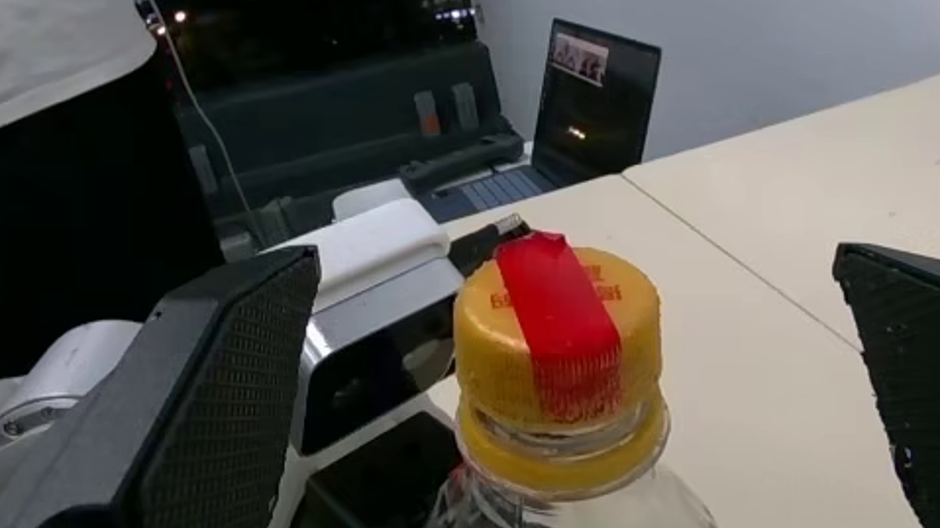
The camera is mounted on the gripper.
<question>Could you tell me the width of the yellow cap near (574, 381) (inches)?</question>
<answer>Approximately 1.0 inches.</answer>
